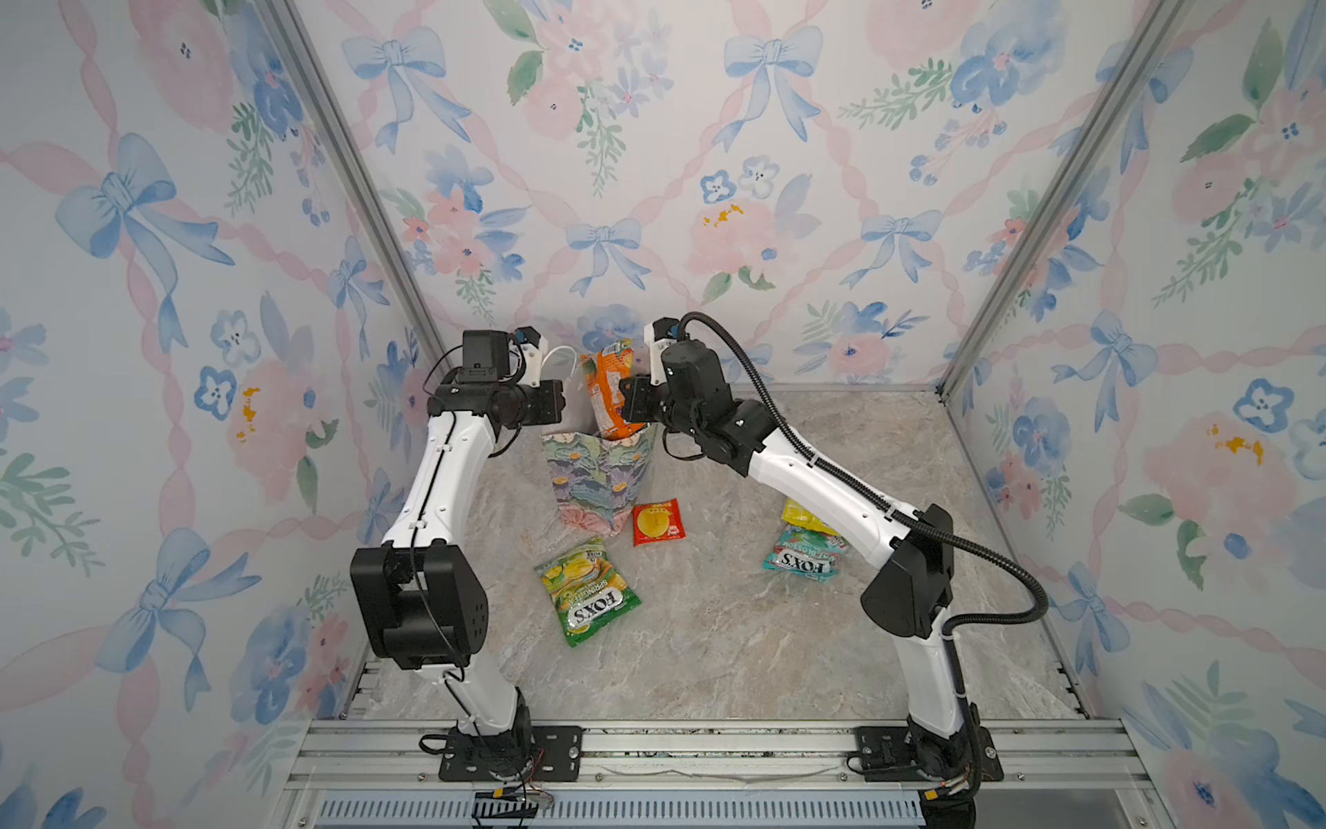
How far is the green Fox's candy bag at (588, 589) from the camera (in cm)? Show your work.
Actual size ≈ 11.8 cm
Edge pixels: (556, 605), (619, 573)
Size in the image = sqrt((619 - 556)^2 + (605 - 573)^2) = 71 px
Focal length ≈ 520 px
Distance = focal length * actual size / size in the image = 520 * 11.8 / 71 = 86.4 cm
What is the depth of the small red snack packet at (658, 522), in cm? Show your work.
Actual size ≈ 9.9 cm
Edge pixels: (632, 526), (683, 518)
Size in the image = sqrt((683 - 632)^2 + (526 - 518)^2) = 52 px
Distance = focal length * actual size / size in the image = 520 * 9.9 / 52 = 99.0 cm
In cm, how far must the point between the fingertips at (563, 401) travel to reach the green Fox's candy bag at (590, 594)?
33.3
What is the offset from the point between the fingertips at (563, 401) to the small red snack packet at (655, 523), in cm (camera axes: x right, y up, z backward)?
15.3, -22.5, -11.6
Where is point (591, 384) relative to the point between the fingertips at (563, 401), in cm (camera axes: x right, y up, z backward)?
5.1, 2.6, 2.0
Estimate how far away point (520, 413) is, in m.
0.725
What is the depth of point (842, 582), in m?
0.927
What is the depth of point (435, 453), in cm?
54.4
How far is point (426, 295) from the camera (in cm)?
107.2
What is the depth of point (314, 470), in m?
0.778
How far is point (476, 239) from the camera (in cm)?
98.0
